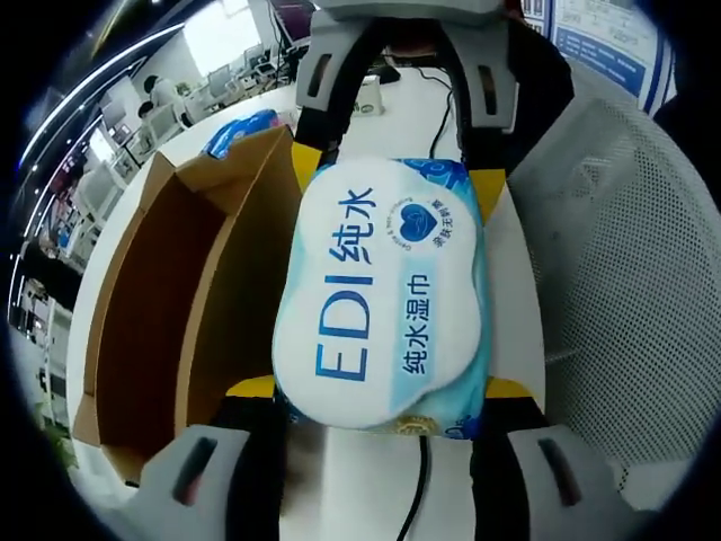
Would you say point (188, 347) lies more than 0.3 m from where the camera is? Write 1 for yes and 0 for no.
0
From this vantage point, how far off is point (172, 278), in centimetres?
Roughly 17 cm.
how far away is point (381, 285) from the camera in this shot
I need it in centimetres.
Roughly 8 cm.
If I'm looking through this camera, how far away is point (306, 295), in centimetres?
Roughly 8 cm.
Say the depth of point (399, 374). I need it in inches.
Roughly 3 in.
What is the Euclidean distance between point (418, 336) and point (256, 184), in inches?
Roughly 4 in.
